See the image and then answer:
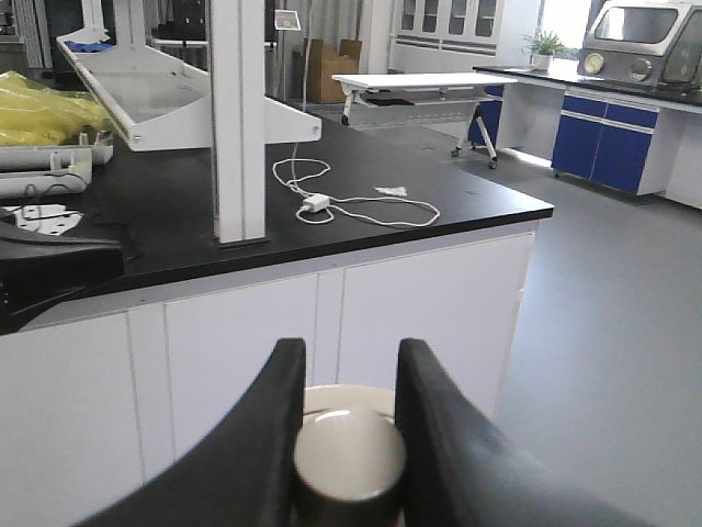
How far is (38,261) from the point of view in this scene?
30.6 cm

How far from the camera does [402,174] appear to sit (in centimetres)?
148.6

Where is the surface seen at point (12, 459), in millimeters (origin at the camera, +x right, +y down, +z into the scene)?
(-554, 349, 885)

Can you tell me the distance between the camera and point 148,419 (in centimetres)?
98.0

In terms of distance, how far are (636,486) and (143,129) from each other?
5.142 ft

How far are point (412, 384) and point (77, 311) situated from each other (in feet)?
2.848

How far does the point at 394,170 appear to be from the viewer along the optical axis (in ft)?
4.983

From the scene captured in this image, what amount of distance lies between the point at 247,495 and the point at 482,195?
131.2cm

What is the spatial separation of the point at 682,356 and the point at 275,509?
8.230ft

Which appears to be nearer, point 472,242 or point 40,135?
point 472,242

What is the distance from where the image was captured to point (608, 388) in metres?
1.942

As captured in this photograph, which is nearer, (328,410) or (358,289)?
(328,410)

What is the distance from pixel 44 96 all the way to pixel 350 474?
1730mm

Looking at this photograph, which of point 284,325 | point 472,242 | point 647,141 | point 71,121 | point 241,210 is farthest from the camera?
point 647,141

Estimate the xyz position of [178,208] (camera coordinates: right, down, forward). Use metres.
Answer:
(-0.366, -0.079, 1.143)

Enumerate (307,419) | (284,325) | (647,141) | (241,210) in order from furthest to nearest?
(647,141) → (284,325) → (241,210) → (307,419)

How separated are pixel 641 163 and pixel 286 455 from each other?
424.6 centimetres

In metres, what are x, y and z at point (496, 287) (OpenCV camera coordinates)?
(0.344, 0.100, 1.300)

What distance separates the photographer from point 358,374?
1.193 metres

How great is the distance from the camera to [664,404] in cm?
187.4

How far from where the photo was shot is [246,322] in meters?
1.001

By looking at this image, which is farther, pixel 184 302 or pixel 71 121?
pixel 71 121

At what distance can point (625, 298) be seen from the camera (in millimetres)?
2596
